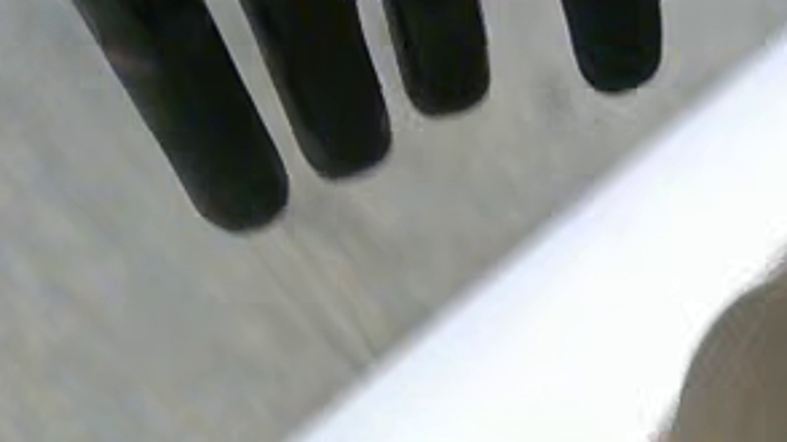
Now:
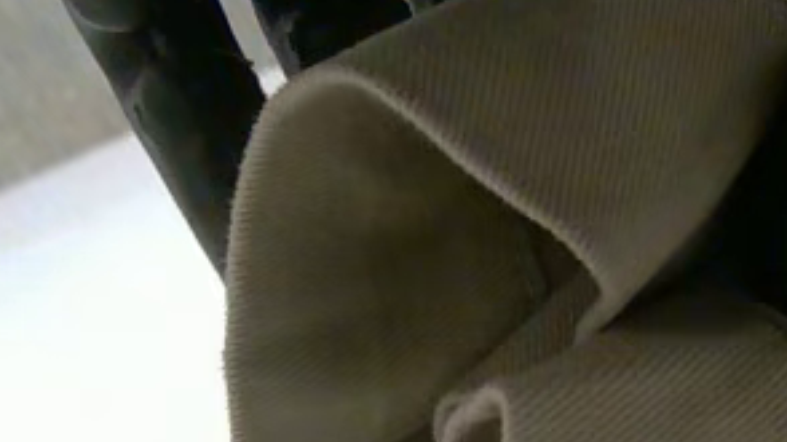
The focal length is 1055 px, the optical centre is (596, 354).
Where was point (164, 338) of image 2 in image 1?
out of view
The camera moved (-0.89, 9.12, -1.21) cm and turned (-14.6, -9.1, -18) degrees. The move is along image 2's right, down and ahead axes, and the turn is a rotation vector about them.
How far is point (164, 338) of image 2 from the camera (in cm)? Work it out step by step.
In image 1: out of view, so can't triangulate
Depth by eye ≈ 38.3 cm
